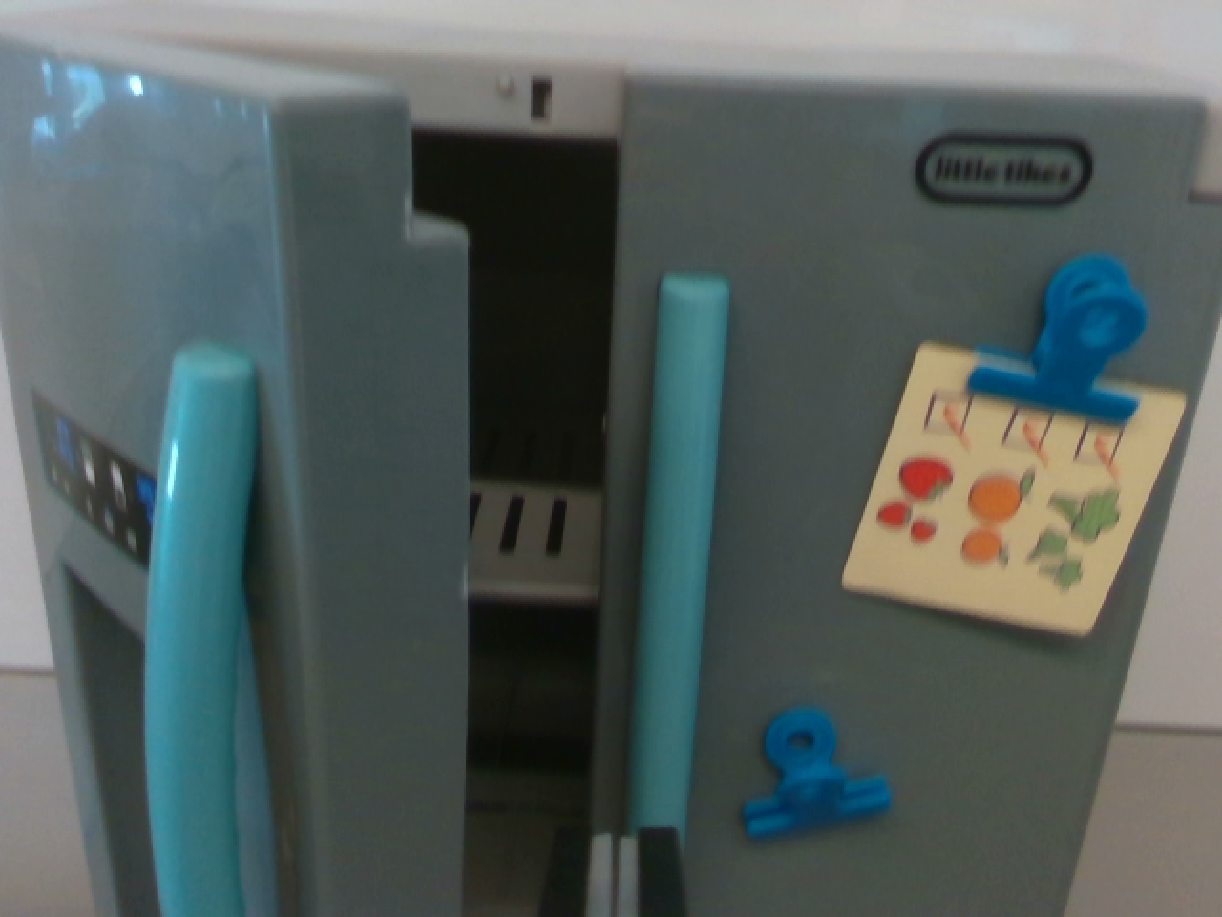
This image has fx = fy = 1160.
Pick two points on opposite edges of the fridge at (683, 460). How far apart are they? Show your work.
Real span ≈ 34.5 cm
Edges: (23, 460), (1180, 460)
Span in the image = 1180 − 23 = 1157 px
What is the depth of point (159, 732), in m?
0.251
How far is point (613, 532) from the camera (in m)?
0.349
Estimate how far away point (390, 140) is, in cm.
23.9
